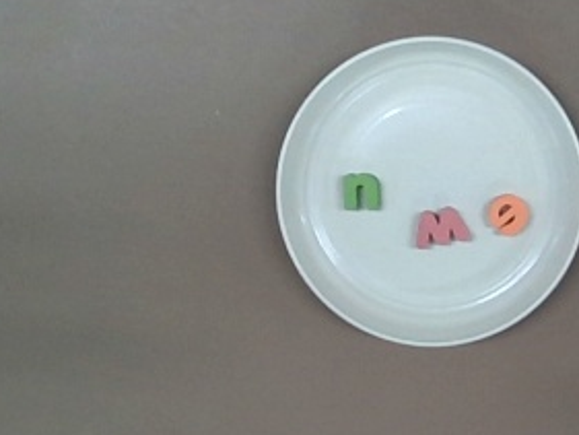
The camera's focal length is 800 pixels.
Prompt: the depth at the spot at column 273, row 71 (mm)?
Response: 538mm

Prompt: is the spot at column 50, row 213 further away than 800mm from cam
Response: no

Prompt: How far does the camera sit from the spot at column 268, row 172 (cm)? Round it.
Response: 55cm

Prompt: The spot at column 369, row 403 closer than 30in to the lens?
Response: yes

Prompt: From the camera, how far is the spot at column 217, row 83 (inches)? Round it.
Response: 22in

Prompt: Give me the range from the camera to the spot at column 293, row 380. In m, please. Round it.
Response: 0.57m

